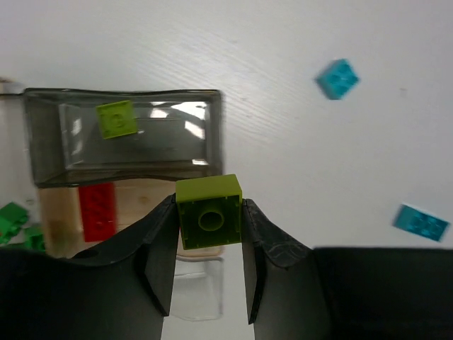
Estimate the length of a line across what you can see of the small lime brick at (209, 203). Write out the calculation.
True size: about 3.6 cm
Edge pixels: (206, 177), (215, 245)
Size in pixels = sqrt((215 - 206)^2 + (245 - 177)^2) = 69 px
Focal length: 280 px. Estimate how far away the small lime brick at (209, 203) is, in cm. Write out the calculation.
Depth = focal length * true size / size in pixels = 280 * 3.6 / 69 = 14.6 cm
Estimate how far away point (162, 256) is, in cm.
10.0
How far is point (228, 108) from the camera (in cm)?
30.8
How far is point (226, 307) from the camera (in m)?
0.375
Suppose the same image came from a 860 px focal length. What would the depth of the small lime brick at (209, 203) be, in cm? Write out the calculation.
Depth = focal length * true size / size in pixels = 860 * 3.6 / 69 = 44.9 cm
